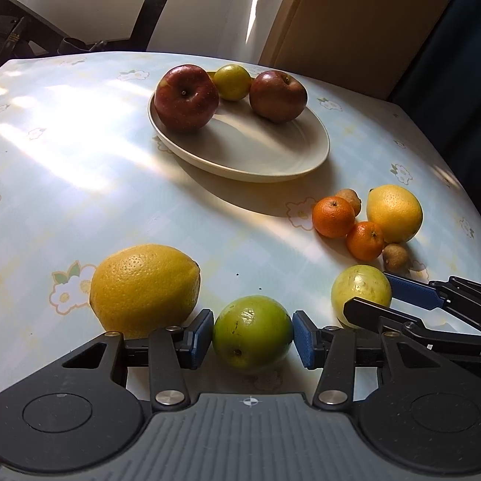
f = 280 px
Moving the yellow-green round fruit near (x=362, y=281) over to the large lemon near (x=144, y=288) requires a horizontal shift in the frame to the left.
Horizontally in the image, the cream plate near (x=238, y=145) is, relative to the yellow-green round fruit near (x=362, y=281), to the left.
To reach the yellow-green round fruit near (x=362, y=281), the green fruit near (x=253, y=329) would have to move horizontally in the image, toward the right.
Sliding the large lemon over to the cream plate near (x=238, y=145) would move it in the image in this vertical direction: up.
